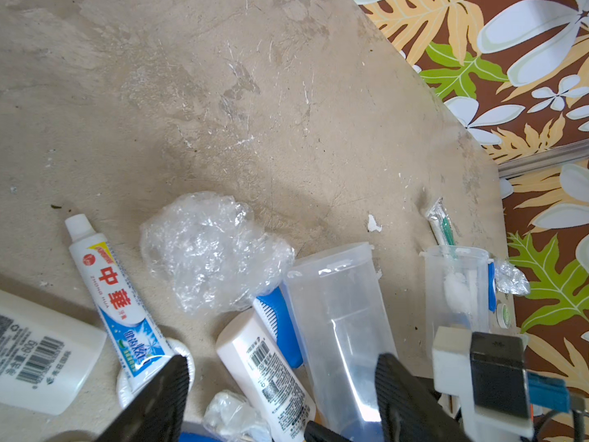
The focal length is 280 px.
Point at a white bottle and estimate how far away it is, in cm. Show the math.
Position in the image: (246, 347)
Opposite edges: (230, 322), (304, 438)
Size in the image = √((304 − 230)² + (438 − 322)²) = 138 px
True size ≈ 10.2 cm
Depth = focal length × true size ÷ size in the image = 280 × 10.2 ÷ 138 = 20.7 cm
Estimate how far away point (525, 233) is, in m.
0.733
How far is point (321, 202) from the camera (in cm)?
30.7
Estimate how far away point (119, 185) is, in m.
0.189
